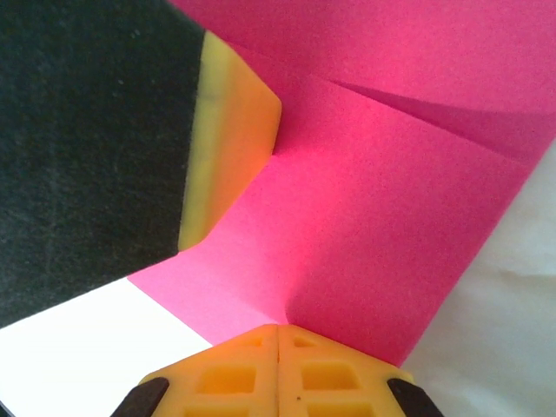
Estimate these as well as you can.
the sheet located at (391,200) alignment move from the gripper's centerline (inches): right 1.0, up 1.7
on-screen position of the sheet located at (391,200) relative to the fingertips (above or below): above
